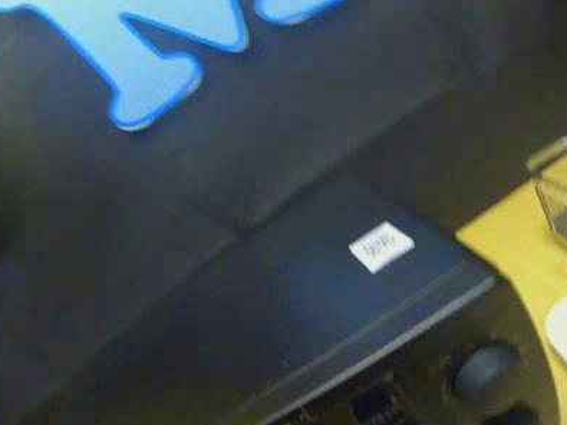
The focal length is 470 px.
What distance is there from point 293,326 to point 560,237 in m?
0.344

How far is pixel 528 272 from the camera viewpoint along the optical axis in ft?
1.427

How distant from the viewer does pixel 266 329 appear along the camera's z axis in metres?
0.262

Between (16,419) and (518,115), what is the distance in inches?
31.08

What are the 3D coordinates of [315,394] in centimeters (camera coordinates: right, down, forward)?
(1.5, 9.2, 19.1)

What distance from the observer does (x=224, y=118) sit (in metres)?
0.457

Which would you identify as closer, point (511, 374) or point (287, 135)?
point (511, 374)

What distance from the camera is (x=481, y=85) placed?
1.590 ft

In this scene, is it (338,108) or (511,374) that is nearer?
(511,374)

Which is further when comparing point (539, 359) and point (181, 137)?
point (181, 137)

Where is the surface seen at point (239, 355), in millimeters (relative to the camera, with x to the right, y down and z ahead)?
(-26, 94, 255)

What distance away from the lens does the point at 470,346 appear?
192 millimetres

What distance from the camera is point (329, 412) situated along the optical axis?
0.622 feet

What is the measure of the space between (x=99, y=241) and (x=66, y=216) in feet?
0.161

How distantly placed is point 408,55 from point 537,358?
0.382 meters

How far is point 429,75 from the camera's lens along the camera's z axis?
47.5cm

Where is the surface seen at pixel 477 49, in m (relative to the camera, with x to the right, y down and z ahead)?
(0.220, -0.227, 0.470)

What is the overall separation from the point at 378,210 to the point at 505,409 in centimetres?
17.2

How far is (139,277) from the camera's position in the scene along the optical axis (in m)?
0.484

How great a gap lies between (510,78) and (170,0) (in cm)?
38.5

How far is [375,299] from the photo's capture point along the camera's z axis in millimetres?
228
